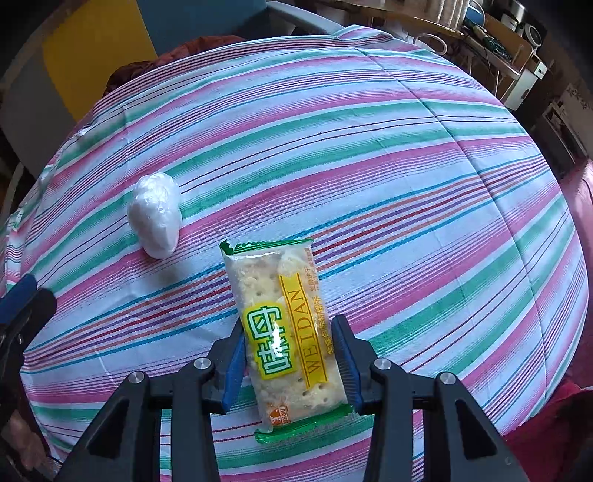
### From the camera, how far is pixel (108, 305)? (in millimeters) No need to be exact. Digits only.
148

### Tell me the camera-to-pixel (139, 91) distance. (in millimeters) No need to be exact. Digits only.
201

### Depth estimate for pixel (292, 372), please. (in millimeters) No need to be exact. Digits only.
102

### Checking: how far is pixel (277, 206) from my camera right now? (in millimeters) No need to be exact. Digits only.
162

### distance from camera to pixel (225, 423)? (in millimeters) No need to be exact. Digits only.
121

